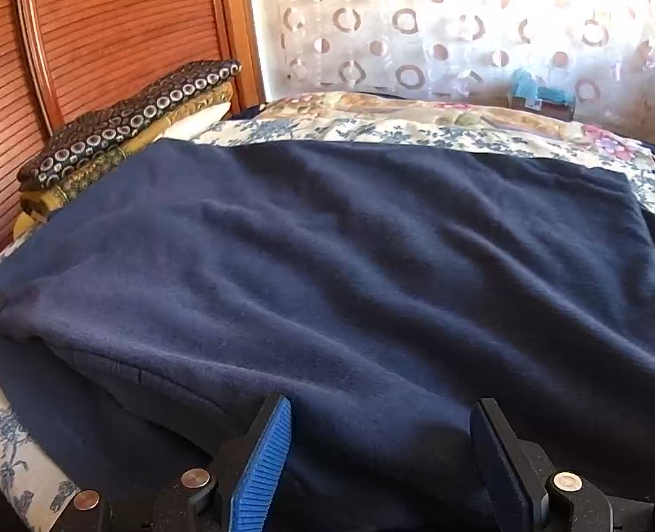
Input: In this picture, how far from the camera is the surface at 614,234, in mm?
Output: Roughly 190 mm
Input: Out of the surface at 625,354 and the surface at 512,509, which one is the farther away?
Output: The surface at 625,354
Input: Can you measure the surface at 517,158 to the surface at 512,509, in mm?
Output: Roughly 276 mm
